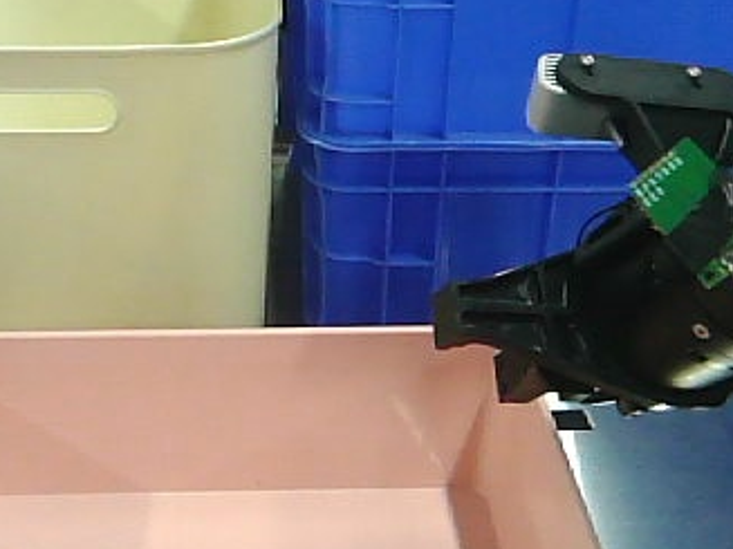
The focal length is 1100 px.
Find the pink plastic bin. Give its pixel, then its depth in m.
(193, 514), 0.583 m
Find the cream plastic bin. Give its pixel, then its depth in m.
(57, 108), 0.946 m
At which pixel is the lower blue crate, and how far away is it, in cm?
(379, 225), 63.8 cm
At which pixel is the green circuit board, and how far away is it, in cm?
(682, 184), 34.1 cm
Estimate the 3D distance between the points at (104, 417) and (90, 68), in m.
0.181
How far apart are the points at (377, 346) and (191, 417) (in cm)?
10.5
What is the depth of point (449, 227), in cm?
63.6
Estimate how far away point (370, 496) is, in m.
0.593
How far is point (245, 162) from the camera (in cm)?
60.3
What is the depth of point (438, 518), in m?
0.580
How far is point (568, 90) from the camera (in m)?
0.394
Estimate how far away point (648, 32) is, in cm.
58.8
